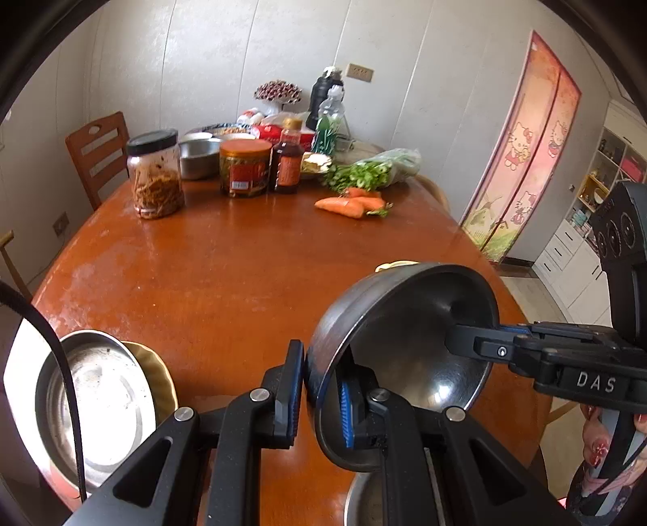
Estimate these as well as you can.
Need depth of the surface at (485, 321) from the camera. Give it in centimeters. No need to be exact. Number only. 12
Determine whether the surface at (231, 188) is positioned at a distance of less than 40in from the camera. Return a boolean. True
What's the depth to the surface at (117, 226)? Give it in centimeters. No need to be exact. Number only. 31
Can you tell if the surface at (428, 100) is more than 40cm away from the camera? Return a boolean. True
